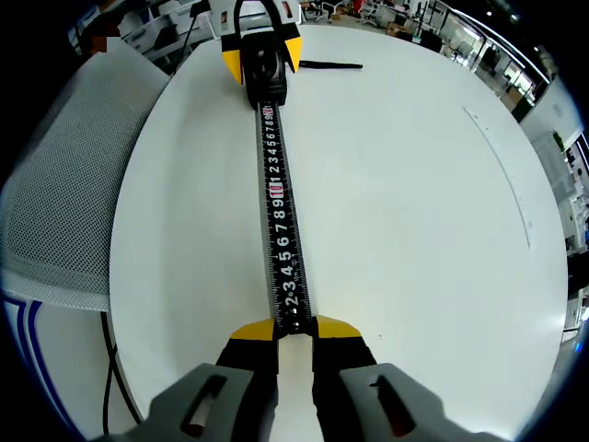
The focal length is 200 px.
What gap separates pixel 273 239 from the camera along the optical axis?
0.133 metres

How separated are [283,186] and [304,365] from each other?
13.4 centimetres

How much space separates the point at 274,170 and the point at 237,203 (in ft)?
0.129

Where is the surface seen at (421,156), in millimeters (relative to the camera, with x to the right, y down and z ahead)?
(136, -77, 169)

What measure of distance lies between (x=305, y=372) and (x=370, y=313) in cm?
6.5

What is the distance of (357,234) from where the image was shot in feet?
0.470

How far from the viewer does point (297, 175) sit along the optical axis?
0.159 metres

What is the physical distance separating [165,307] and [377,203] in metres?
0.198

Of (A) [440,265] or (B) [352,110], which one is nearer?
(A) [440,265]

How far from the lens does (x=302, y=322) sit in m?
0.111

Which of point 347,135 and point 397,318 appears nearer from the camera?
point 397,318

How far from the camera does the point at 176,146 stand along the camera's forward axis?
0.577 feet

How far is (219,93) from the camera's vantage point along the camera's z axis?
0.206 metres

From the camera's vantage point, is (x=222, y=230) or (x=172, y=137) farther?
(x=172, y=137)

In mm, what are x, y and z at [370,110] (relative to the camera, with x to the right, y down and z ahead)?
(88, -140, 189)

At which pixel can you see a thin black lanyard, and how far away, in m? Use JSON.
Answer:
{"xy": [330, 64], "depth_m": 0.219}

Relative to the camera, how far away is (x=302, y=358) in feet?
0.379

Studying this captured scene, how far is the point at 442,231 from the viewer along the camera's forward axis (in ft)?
0.469
